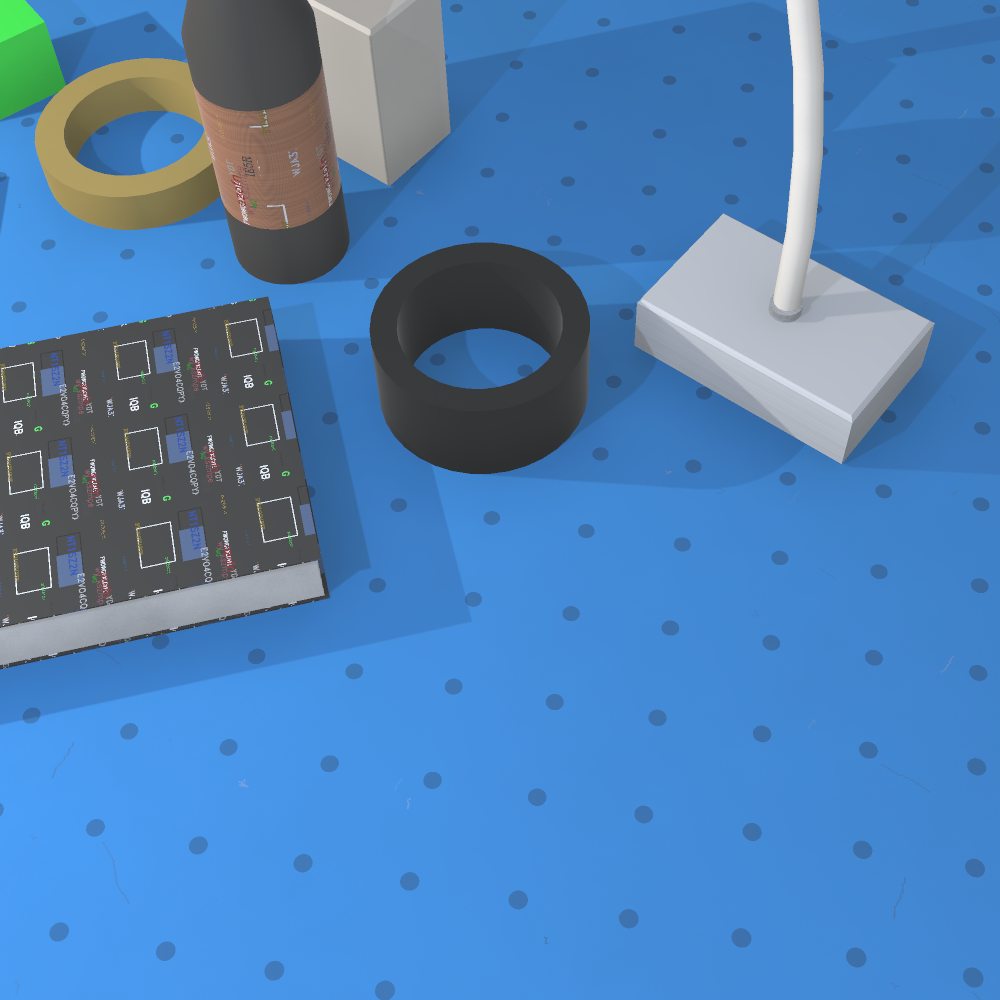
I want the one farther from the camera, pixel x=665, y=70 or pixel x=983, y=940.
pixel x=665, y=70

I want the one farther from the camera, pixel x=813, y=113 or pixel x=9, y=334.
pixel x=9, y=334

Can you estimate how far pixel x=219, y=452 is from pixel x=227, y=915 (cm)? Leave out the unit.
20.3

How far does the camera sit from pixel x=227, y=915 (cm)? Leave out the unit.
60.6

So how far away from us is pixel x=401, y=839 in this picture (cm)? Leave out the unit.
62.2

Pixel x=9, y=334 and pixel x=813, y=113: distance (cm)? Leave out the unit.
40.6

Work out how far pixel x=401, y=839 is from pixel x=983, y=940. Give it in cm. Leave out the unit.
22.8

